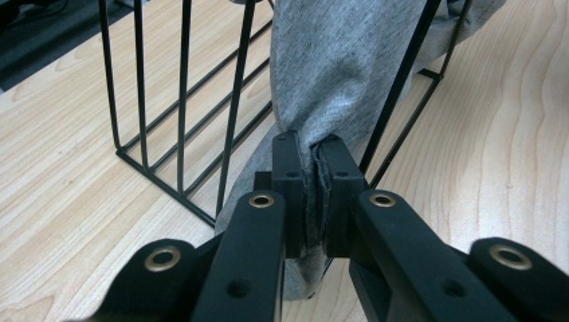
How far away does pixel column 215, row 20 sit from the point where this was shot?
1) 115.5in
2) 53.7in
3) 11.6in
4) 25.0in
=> 3
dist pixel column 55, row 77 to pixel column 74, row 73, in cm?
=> 1.6cm
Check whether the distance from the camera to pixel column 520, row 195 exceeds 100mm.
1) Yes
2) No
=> 1
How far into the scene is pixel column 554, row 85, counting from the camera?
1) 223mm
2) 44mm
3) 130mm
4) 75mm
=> 1
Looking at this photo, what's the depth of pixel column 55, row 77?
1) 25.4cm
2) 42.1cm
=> 1
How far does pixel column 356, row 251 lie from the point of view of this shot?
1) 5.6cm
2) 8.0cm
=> 2
